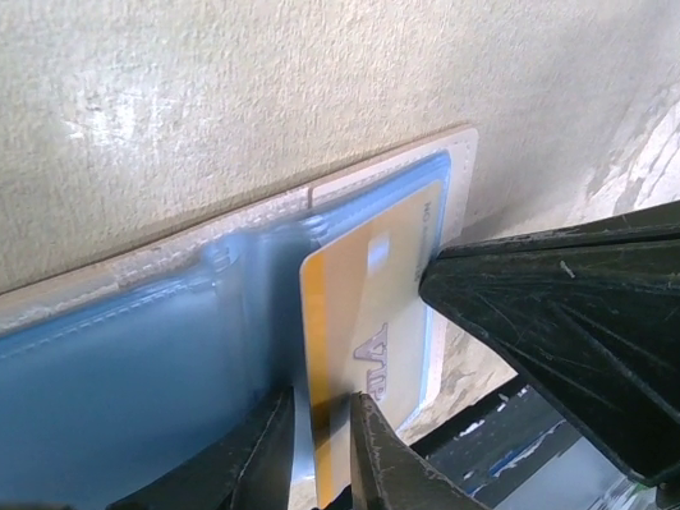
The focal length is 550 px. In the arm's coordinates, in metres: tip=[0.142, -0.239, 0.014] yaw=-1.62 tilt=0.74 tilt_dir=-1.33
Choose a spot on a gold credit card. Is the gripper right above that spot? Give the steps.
Gold credit card: pixel (366, 309)
Spot straight below the gripper: (320, 401)
Offset right in the image: about 0.016 m
Offset up in the image: about 0.023 m
Image right, in the arm's axes = (cos(yaw), sin(yaw)) = (cos(-1.62), sin(-1.62)) = (-0.049, -0.999)
Image up, in the arm's axes = (-sin(yaw), cos(yaw)) = (0.999, -0.049)
Move = offset right * image right + offset up * image up = 0.016 * (-0.049, -0.999) + 0.023 * (0.999, -0.049) = (0.022, -0.017) m
New position = tip + move = (0.142, -0.239) + (0.022, -0.017) = (0.164, -0.256) m
Length of the move = sqrt(0.022^2 + (-0.017)^2) = 0.028 m
Lined up (within 0.02 m)? 0.028 >= 0.02, so no
